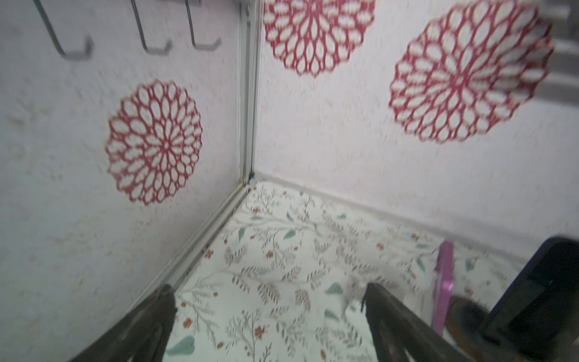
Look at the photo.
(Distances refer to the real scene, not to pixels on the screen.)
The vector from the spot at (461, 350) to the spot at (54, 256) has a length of 0.504 m.
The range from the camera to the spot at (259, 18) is 0.403 m.
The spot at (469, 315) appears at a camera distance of 0.299 m.
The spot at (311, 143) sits 0.494 m from the camera.
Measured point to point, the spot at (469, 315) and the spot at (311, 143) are 0.387 m apart.
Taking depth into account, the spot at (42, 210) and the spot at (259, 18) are 0.435 m apart.
